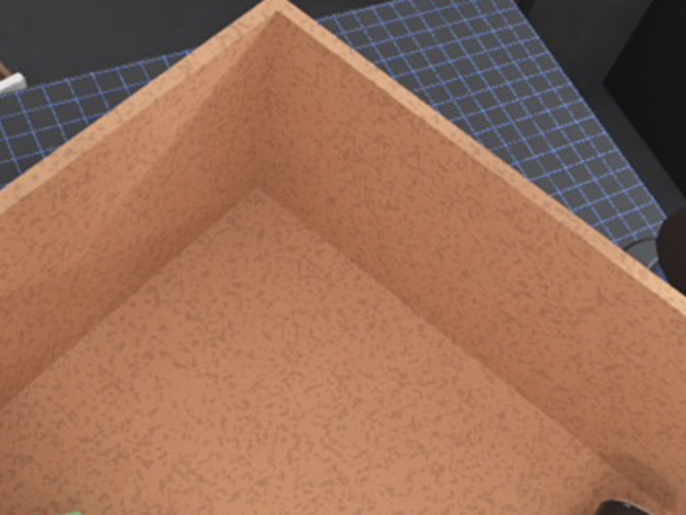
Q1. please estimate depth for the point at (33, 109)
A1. Approximately 806 mm.

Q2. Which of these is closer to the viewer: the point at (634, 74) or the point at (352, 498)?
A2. It's the point at (352, 498).

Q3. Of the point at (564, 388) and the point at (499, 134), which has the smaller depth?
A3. The point at (564, 388) is the nearer one.

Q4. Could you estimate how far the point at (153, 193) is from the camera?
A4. 640 mm.

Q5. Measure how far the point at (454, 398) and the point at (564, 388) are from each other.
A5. The distance is about 93 mm.

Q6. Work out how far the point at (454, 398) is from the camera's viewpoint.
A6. Depth: 725 mm.

